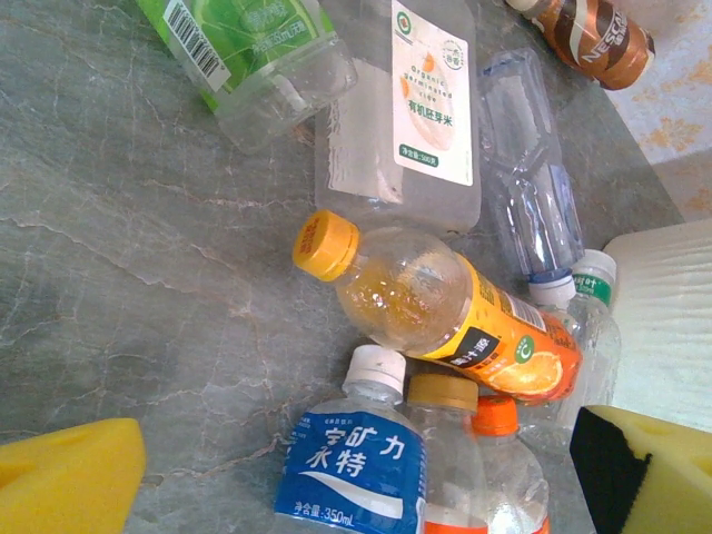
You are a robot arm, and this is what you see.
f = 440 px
Q: What translation vector, in cm, points from the camera to the white label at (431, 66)? Axes: x right, y down, z forward.
A: (4.3, -10.8, 23.3)
Q: how far is the orange juice bottle from the camera along each axis (x right, y down, z forward)? give three numbers in cm.
A: (2.9, 1.2, 20.7)
